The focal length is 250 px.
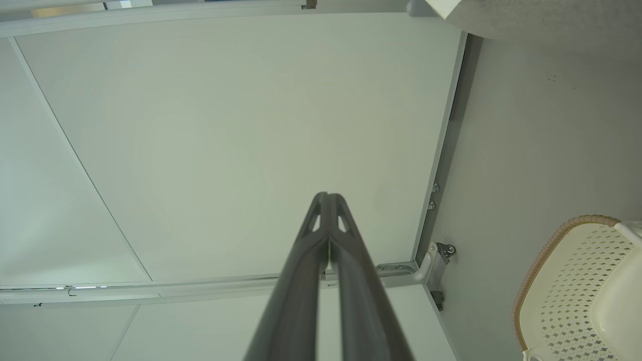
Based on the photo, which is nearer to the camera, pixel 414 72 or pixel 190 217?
pixel 414 72

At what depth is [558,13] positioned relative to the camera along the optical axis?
17.0 cm

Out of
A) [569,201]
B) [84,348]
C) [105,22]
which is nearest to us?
[569,201]

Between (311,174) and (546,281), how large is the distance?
0.637m

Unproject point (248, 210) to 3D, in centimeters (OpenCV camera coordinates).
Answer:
(-26.5, 11.7, 90.6)

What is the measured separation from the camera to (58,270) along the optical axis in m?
1.003

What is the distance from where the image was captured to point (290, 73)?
2.242ft

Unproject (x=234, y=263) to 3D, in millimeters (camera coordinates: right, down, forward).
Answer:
(-362, 361, 1042)

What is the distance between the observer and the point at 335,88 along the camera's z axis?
2.326 ft

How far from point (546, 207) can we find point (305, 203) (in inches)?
26.11

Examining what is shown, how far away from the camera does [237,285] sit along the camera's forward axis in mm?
1046

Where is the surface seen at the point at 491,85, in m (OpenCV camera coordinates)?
(0.461, -0.251, 0.655)

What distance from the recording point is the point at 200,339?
0.852 metres

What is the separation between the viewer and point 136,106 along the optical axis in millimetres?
699

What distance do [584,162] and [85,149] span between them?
1267 millimetres

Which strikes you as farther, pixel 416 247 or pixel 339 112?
pixel 416 247

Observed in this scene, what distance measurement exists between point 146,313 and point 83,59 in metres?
0.904

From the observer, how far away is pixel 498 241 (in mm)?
667

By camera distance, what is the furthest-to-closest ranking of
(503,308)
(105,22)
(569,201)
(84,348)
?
(84,348) > (503,308) > (105,22) > (569,201)

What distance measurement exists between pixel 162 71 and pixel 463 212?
3.306 feet

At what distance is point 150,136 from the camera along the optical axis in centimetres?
74.4

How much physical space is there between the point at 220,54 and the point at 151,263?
899 millimetres

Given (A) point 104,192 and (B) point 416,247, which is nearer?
(A) point 104,192
